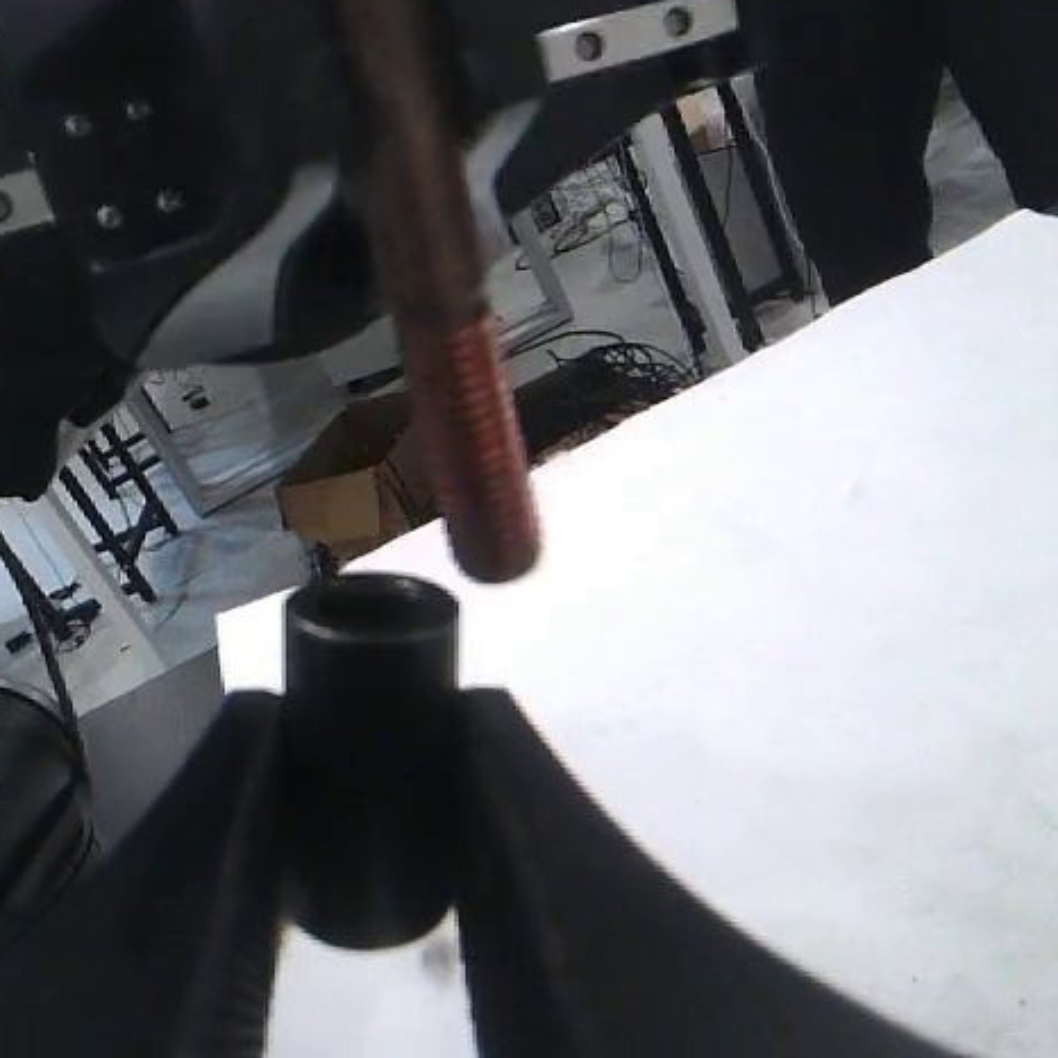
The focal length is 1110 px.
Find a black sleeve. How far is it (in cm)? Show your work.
Pixel: (373, 752)
Opposite edges: (370, 573), (370, 950)
Size in pixels = 950 - 573 = 377 px
Actual size: about 3.6 cm
Distance = focal length * actual size / size in pixels = 1110 * 3.6 / 377 = 10.6 cm
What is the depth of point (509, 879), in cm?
8.8
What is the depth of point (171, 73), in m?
0.143
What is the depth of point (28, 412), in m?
0.256
